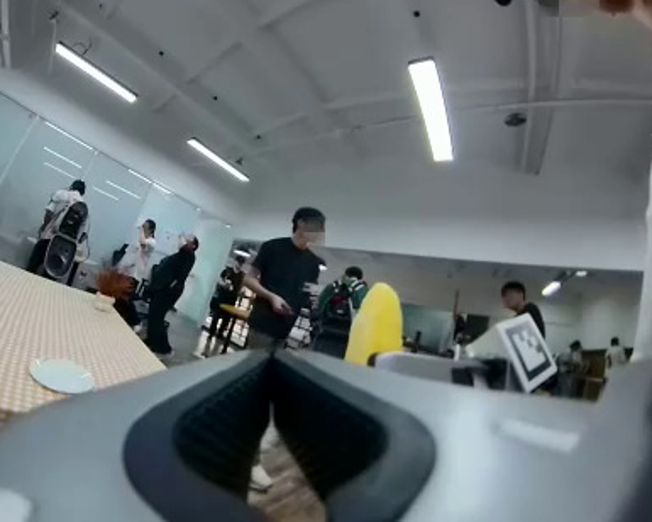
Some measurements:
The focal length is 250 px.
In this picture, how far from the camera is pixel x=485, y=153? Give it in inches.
I'd say 133.2 in.
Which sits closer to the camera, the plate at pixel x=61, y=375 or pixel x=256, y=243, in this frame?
The plate at pixel x=61, y=375, I think.
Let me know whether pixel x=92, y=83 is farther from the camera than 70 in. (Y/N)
Y.
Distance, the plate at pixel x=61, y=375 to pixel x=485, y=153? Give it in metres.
~4.561 m
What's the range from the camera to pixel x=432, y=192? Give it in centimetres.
Roughly 373.8 cm from the viewpoint.
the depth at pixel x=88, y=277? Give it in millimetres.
Pixel x=88, y=277 sits about 2680 mm away.
